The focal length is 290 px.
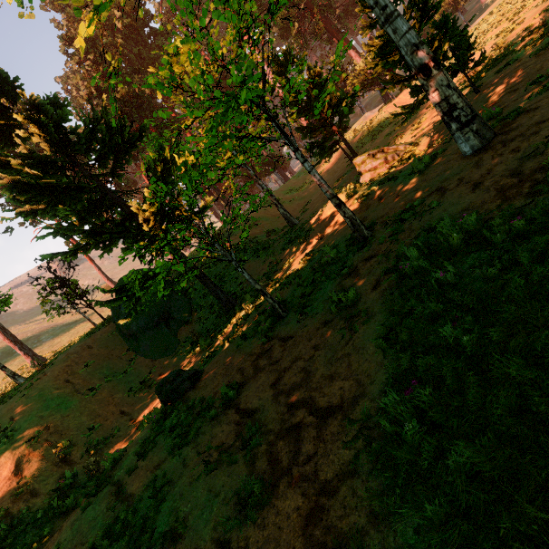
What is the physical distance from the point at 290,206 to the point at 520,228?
25399 mm

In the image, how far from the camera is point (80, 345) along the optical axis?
52.5ft

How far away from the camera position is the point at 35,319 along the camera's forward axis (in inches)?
2744

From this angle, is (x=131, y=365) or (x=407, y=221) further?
(x=131, y=365)

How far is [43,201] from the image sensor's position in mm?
11017

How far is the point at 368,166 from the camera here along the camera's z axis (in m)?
14.8

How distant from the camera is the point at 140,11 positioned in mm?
6269

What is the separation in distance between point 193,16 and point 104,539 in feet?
36.6

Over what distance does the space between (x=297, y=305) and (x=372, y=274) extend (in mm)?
2546

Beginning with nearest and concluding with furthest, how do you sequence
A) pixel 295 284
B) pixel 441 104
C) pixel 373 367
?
pixel 373 367
pixel 441 104
pixel 295 284

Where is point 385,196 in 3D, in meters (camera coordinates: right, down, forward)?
(3.89, -2.74, 10.15)

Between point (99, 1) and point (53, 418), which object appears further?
point (53, 418)

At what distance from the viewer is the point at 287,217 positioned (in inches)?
803

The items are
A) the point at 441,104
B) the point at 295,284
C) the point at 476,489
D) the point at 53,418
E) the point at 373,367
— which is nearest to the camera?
the point at 476,489

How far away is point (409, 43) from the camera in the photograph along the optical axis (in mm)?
6945

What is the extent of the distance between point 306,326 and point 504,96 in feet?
36.7

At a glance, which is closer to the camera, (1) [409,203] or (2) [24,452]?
(1) [409,203]

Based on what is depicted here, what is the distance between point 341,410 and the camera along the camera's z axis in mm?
4323

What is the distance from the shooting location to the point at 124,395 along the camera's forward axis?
13.3m

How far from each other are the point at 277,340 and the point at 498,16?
33.7 m

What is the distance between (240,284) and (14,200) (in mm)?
10338

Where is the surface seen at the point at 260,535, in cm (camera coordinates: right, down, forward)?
(-17, 322, 355)

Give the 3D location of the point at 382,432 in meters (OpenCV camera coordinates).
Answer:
(1.32, 1.92, 3.50)
